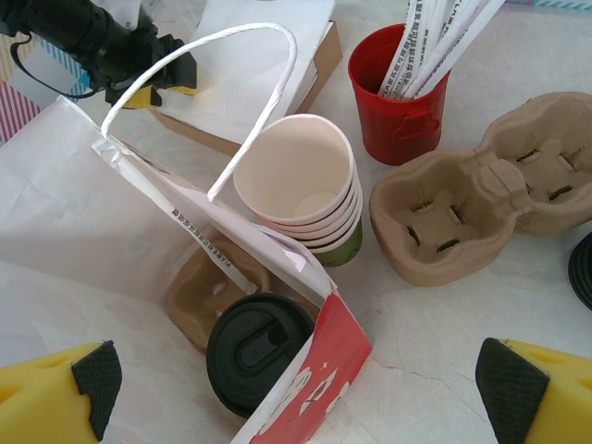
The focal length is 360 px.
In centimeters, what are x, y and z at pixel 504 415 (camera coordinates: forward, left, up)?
(8.2, -4.9, -4.4)

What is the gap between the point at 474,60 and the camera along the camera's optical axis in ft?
1.48

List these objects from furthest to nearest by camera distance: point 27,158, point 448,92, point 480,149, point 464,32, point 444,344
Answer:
1. point 448,92
2. point 444,344
3. point 480,149
4. point 464,32
5. point 27,158

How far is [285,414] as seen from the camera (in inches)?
7.86

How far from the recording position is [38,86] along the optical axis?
64.5 cm

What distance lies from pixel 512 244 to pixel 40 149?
40.7 centimetres

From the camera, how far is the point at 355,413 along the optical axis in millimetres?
344

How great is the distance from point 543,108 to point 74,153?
375 millimetres

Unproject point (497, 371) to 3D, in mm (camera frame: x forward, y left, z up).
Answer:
(85, -48, -35)

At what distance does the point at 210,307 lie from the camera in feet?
1.37

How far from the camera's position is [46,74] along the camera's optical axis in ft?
2.13

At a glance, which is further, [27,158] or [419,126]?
[419,126]

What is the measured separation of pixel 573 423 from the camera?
6.3cm

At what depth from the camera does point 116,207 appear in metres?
0.29

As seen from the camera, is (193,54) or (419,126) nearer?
(419,126)

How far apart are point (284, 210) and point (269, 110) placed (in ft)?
0.67

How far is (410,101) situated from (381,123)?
42 millimetres

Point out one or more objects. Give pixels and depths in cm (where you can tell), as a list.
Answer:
- brown pulp carrier (196, 294): 41.0 cm
- empty pulp cup carrier (472, 203): 31.8 cm
- black-lidded cup (257, 351): 26.0 cm
- gift bag (319, 375)
